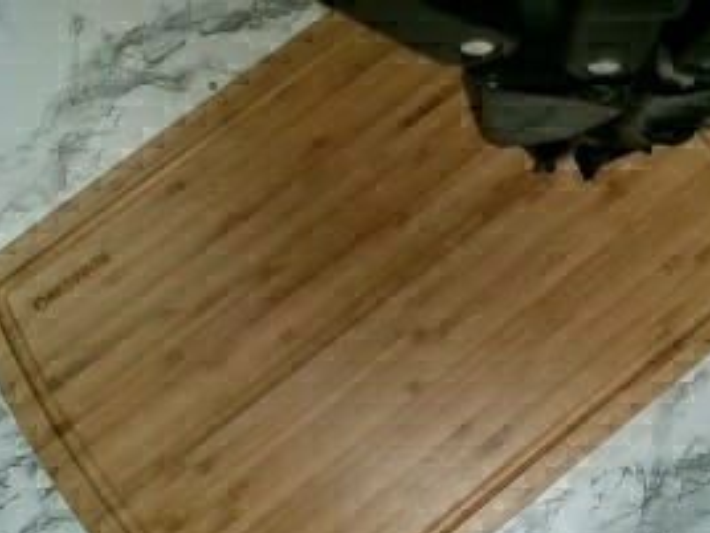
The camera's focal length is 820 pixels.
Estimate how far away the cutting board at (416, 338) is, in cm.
47.1
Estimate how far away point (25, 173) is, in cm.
49.0
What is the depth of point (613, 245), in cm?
46.7
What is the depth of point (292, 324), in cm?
45.7
